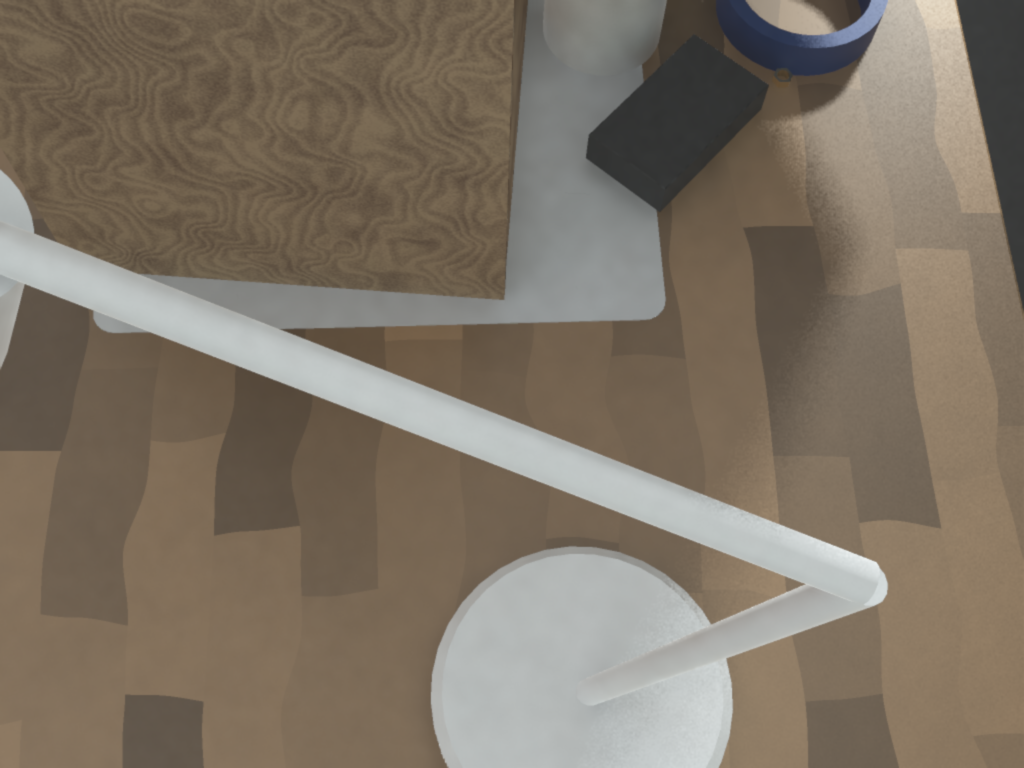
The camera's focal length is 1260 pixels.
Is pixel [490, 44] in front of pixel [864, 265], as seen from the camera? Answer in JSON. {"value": true}
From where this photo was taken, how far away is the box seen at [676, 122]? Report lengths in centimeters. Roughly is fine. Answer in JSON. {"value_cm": 67}
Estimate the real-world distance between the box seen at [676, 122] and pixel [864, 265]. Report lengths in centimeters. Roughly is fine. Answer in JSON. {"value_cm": 12}
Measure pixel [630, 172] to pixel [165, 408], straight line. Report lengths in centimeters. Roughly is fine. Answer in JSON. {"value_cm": 27}
